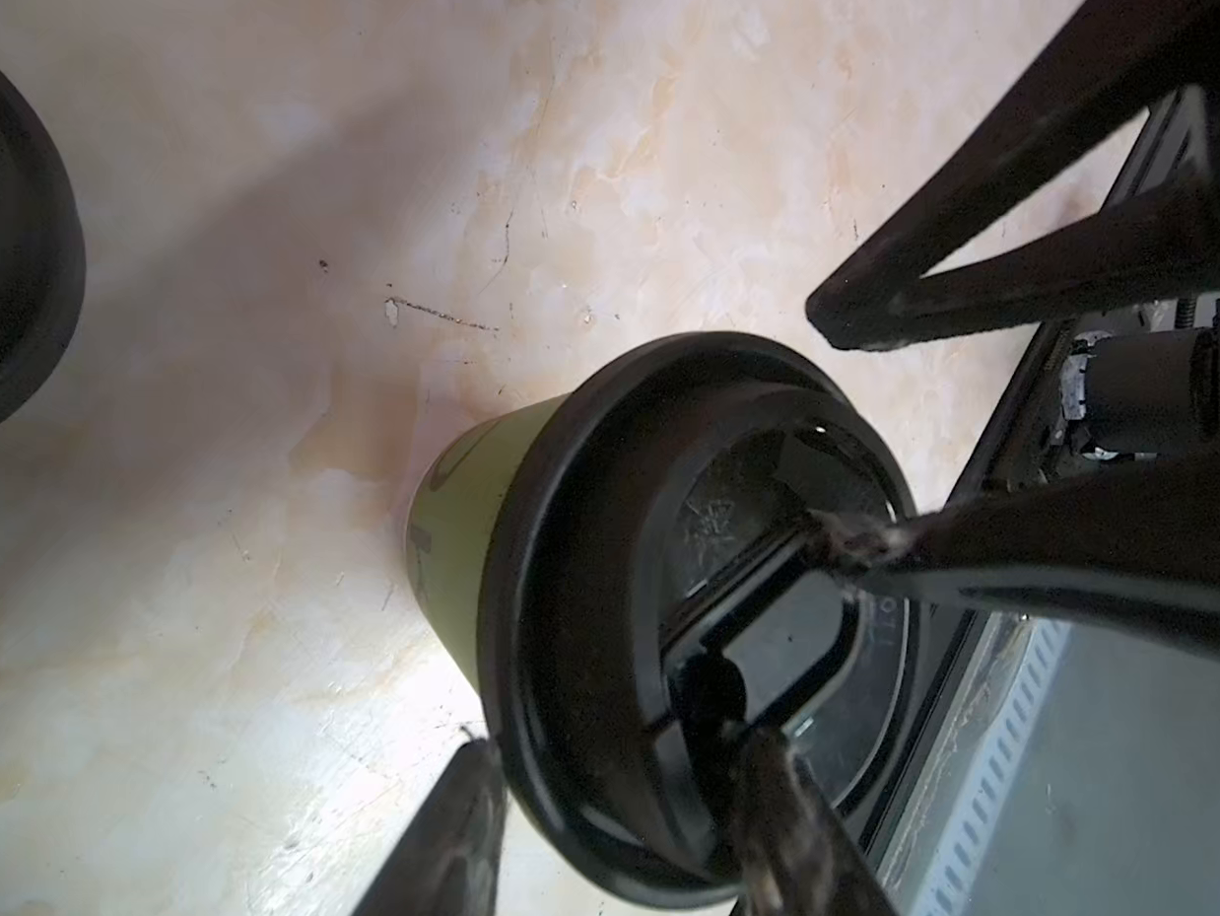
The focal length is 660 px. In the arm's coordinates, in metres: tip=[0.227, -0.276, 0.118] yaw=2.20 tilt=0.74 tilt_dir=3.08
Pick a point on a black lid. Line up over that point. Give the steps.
Black lid: at (580, 494)
Going straight down, the gripper lands at: (609, 783)
Error right in the picture ≈ -0.005 m
Error up in the picture ≈ 0.038 m
Picture right, in the arm's axes = (cos(yaw), sin(yaw)) = (cos(2.20), sin(2.20)) = (-0.589, 0.808)
Picture up, in the arm's axes = (-sin(yaw), cos(yaw)) = (-0.808, -0.589)
Move = error right × picture right + error up × picture up = -0.005 × (-0.589, 0.808) + 0.038 × (-0.808, -0.589) = (-0.028, -0.026) m
New position = tip + move = (0.227, -0.276) + (-0.028, -0.026) = (0.199, -0.302) m
Length of the move = √((-0.028)² + (-0.026)²) = 0.038 m
Lined up before moving (within 0.02 m)? 0.038 ≥ 0.02, so no
